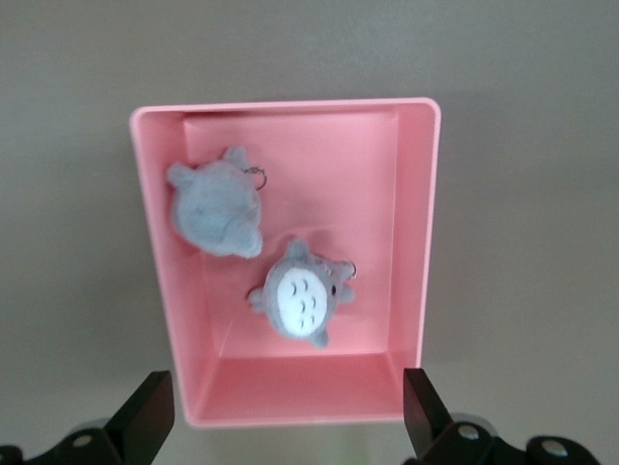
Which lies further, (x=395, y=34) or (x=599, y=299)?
(x=599, y=299)

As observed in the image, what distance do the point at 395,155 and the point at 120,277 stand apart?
34.1 centimetres

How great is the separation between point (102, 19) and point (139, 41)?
3.7 cm

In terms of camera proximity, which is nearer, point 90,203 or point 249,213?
point 249,213

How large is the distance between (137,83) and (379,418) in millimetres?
420

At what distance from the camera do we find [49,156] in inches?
15.97

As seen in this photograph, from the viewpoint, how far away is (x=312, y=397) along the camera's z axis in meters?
0.436

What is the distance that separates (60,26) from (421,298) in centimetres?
42.0

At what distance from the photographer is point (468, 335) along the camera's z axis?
0.487 meters

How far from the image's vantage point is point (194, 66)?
1.237 ft

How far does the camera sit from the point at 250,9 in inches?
14.20

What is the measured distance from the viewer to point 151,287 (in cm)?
46.0

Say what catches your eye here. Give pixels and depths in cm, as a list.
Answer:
- white-bellied toy [301,298]: 38.9 cm

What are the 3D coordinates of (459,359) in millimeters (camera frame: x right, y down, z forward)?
(194, 164, 500)

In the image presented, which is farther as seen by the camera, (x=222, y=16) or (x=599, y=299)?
(x=599, y=299)

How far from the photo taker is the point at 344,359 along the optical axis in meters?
0.489

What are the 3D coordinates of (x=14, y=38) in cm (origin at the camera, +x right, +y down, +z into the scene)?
(-27.7, -18.2, 36.8)

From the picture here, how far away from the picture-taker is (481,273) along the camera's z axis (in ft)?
1.499
